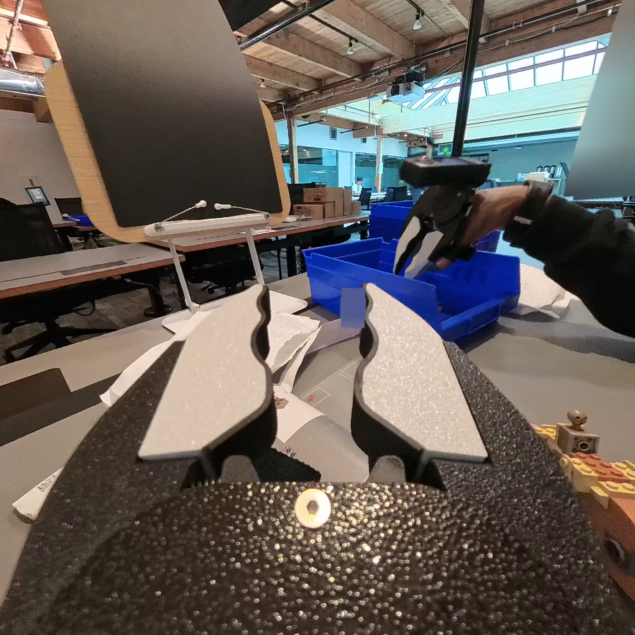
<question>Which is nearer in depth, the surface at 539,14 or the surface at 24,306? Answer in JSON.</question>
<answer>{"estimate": "surface at 24,306"}</answer>
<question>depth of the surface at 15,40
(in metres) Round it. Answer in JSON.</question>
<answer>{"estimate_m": 3.8}</answer>
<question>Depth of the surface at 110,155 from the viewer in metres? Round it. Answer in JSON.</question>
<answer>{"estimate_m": 0.4}</answer>
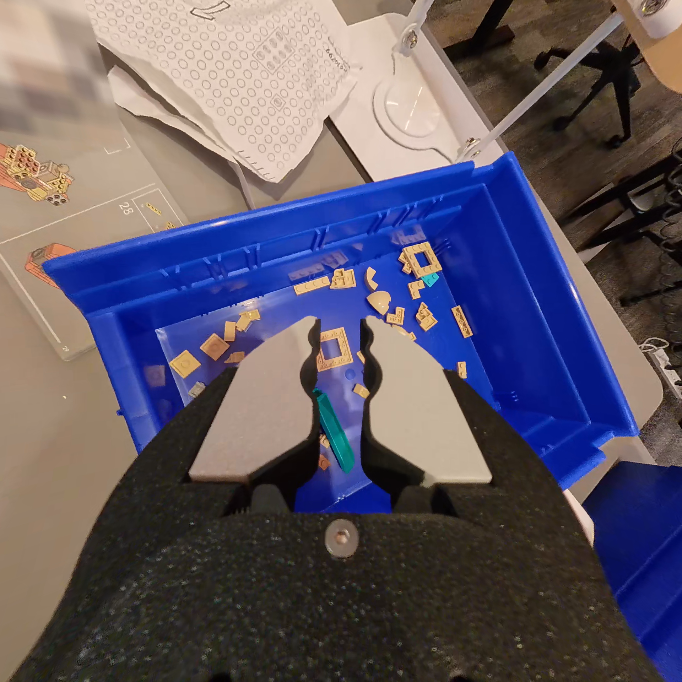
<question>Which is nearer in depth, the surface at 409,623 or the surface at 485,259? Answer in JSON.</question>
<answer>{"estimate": "surface at 409,623"}</answer>
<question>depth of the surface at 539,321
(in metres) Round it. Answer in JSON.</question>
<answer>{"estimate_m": 0.2}</answer>
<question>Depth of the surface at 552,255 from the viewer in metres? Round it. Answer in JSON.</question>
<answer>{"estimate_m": 0.2}</answer>
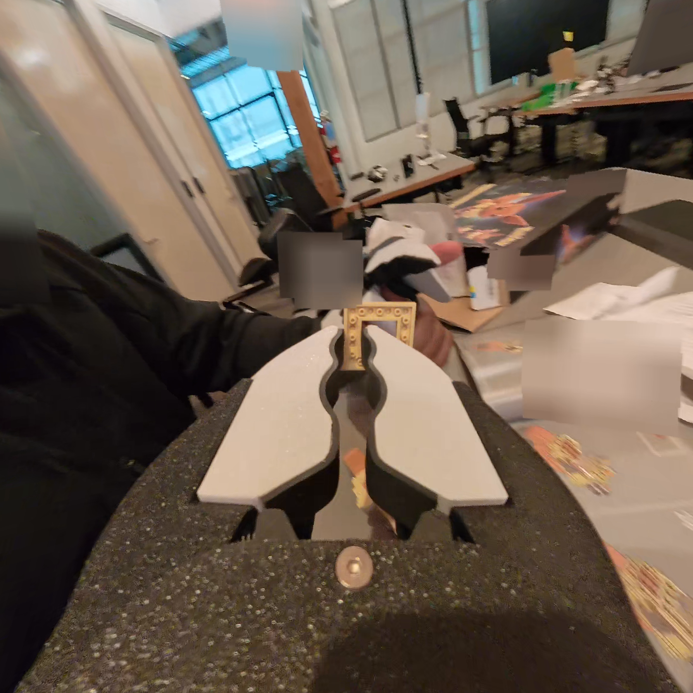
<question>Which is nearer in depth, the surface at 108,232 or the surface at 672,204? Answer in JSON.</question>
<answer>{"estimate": "surface at 672,204"}</answer>
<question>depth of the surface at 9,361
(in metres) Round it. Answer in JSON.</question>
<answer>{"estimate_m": 0.3}</answer>
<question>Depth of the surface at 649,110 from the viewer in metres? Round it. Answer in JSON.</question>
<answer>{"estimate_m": 1.9}</answer>
